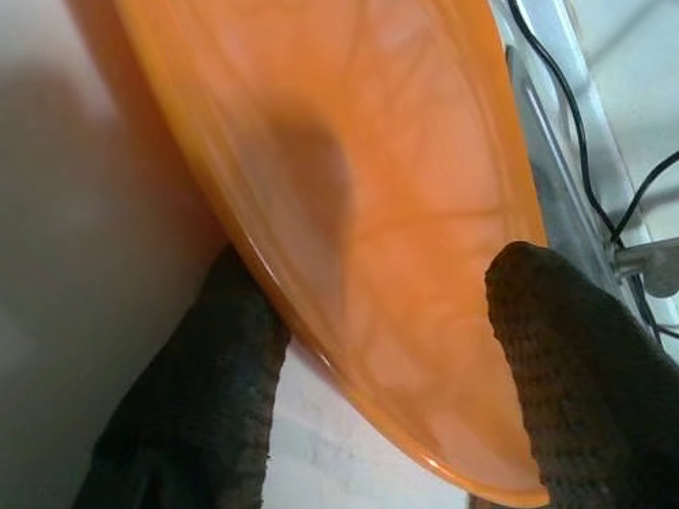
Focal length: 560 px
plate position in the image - (354, 154)
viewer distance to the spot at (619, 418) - 2.4 inches
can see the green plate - N
